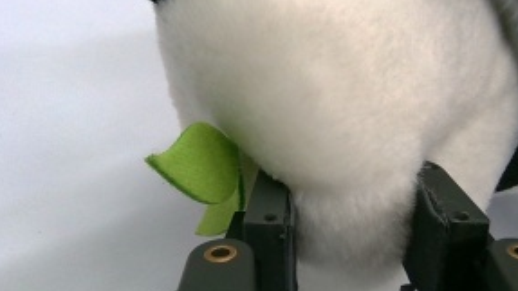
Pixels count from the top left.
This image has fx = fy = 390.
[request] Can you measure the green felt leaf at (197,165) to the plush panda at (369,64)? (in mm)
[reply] They're about 42 mm apart.
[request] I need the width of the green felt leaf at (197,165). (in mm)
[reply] Just about 19 mm.
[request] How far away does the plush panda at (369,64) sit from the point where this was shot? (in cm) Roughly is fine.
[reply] The plush panda at (369,64) sits about 8 cm away.
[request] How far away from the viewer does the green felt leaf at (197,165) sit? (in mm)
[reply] It's roughly 86 mm from the lens.
